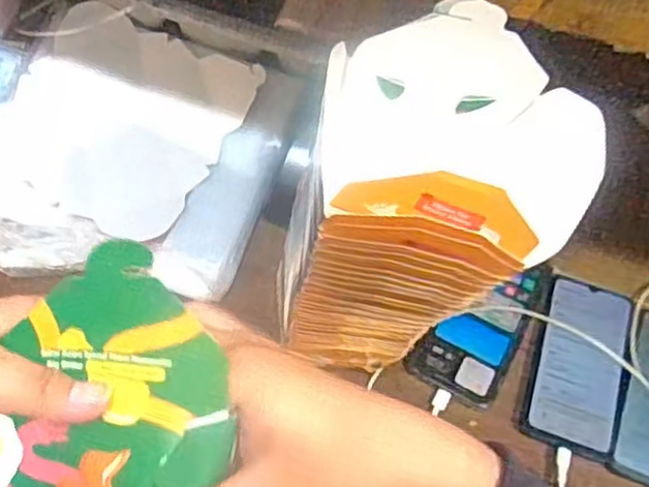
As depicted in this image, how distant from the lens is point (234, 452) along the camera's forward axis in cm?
26.8

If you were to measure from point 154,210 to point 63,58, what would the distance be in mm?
227

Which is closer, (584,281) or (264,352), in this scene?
(264,352)

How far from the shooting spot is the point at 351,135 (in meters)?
0.420

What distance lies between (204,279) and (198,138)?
0.539 ft

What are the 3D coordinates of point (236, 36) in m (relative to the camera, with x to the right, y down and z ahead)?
(-0.100, -0.222, 0.736)

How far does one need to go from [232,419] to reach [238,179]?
0.468m

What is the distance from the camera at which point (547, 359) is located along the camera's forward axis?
2.313 ft

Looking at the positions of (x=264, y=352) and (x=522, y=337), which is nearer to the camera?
(x=264, y=352)

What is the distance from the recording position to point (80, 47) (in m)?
0.746

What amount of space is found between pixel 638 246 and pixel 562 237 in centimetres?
43.3

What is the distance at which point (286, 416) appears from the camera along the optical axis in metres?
0.265

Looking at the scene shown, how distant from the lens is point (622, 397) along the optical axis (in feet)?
2.292

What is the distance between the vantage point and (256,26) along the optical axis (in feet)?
2.395

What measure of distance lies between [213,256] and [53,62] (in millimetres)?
302

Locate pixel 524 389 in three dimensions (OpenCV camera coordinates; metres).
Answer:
(0.171, 0.135, 0.695)

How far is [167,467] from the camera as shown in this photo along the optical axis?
25.5cm

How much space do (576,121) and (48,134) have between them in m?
0.517

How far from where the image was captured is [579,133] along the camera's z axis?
364 mm

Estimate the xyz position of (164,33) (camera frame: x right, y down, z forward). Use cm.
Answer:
(-18.2, -23.6, 74.8)
